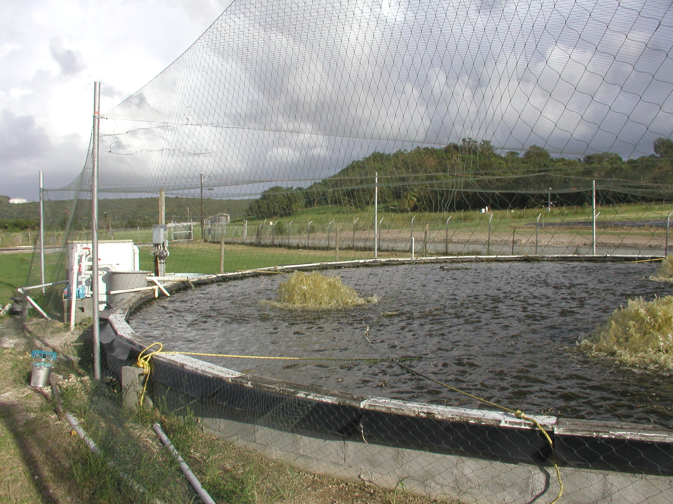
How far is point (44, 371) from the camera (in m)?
3.932
